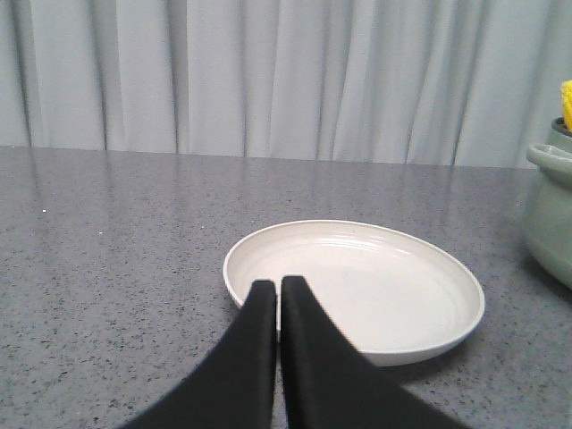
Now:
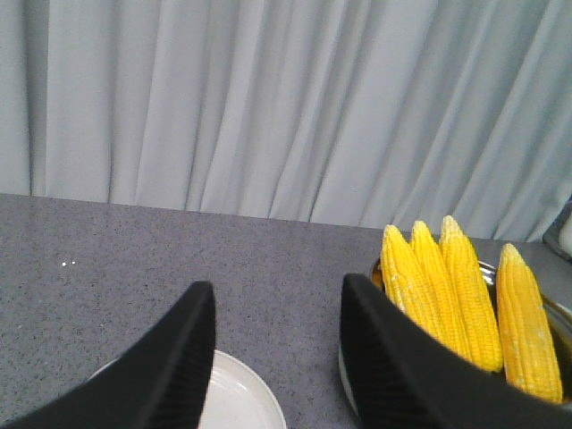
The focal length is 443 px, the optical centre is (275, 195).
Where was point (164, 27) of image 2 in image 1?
out of view
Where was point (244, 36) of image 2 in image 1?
out of view
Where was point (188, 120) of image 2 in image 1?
[314, 60]
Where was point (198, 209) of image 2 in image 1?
[330, 158]
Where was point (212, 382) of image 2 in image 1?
[374, 252]
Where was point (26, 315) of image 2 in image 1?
[182, 214]
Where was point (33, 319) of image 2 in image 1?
[189, 216]
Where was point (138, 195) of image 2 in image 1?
[271, 149]
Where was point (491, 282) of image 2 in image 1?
out of view
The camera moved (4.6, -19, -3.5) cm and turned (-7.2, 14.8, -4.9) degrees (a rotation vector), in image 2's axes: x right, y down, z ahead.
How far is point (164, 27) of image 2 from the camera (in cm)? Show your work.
In image 1: out of view, so can't triangulate
Depth by eye ≈ 63.9 cm
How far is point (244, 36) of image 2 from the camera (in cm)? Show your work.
In image 1: out of view, so can't triangulate
Depth by eye ≈ 67.5 cm
